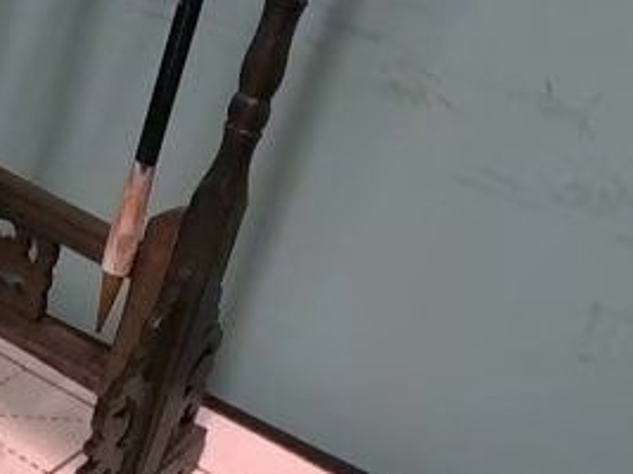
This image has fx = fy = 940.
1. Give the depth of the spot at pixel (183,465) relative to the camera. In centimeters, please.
35.6 cm.
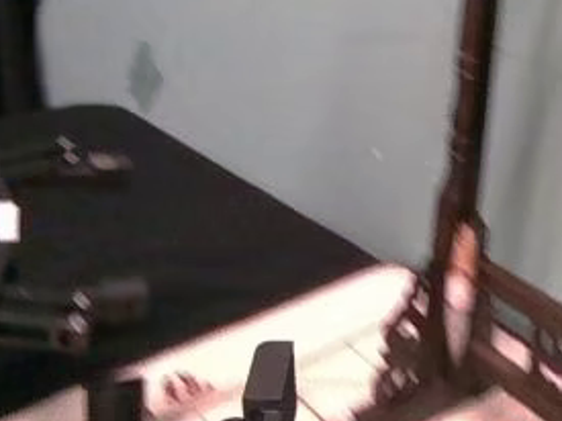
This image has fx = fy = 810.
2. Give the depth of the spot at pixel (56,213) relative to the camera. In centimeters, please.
68.0 cm.
